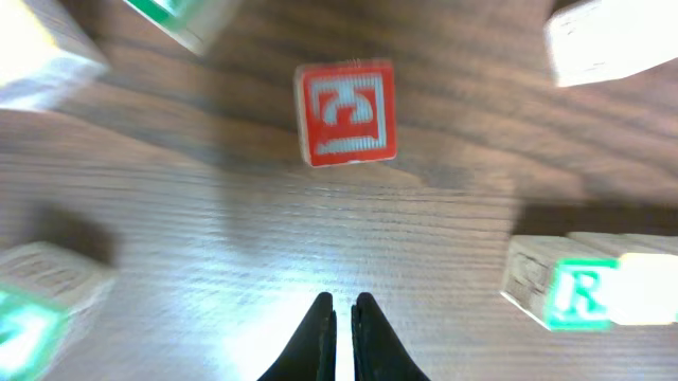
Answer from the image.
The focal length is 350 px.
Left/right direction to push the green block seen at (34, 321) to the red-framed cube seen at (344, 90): right.
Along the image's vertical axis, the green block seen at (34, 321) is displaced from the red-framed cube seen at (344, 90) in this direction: down.
